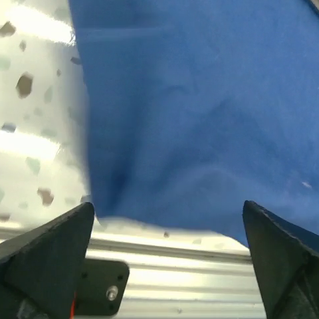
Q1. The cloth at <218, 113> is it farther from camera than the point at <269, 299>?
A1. yes

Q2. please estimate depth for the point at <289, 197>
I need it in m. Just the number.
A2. 0.348

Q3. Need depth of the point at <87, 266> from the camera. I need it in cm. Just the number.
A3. 29.4

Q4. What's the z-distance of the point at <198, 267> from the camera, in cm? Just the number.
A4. 33.7

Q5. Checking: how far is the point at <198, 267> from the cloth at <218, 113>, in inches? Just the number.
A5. 7.9

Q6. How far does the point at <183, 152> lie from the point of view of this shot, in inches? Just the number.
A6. 11.6

